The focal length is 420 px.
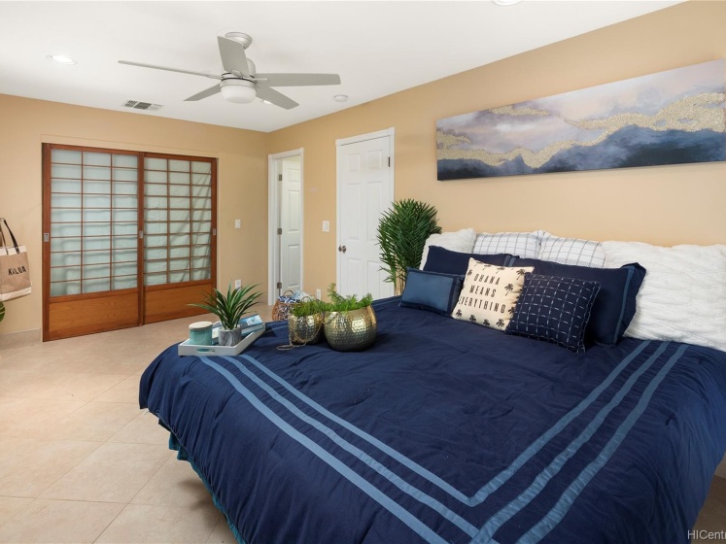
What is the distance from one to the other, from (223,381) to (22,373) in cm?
307

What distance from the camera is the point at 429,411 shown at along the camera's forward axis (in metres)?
1.32

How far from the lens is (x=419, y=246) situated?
143 inches

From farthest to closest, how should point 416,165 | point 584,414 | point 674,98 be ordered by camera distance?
1. point 416,165
2. point 674,98
3. point 584,414

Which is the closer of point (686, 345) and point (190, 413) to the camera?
point (190, 413)

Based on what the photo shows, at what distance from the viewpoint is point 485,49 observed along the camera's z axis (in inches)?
117

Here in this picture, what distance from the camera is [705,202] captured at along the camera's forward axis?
2278 mm

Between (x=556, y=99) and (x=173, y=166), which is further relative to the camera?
(x=173, y=166)

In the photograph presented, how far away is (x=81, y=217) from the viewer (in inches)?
186

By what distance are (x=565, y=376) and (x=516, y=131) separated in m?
2.02

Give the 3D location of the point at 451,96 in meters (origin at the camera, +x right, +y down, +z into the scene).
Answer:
(0.74, -1.46, 3.51)

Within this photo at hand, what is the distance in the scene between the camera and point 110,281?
497 centimetres

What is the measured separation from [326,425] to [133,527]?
4.05 ft

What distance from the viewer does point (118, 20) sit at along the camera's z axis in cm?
263

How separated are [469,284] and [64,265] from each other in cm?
445

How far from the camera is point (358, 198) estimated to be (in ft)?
14.9

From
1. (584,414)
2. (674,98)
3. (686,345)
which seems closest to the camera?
(584,414)

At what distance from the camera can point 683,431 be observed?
1277 millimetres

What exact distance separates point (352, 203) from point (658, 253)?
3.02 meters

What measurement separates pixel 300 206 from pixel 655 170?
13.4ft

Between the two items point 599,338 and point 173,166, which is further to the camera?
point 173,166

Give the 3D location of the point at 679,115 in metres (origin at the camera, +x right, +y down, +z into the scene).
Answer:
(1.74, -0.86, 2.30)

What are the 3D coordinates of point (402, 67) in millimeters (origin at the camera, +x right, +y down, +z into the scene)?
(317, -1625, 3363)
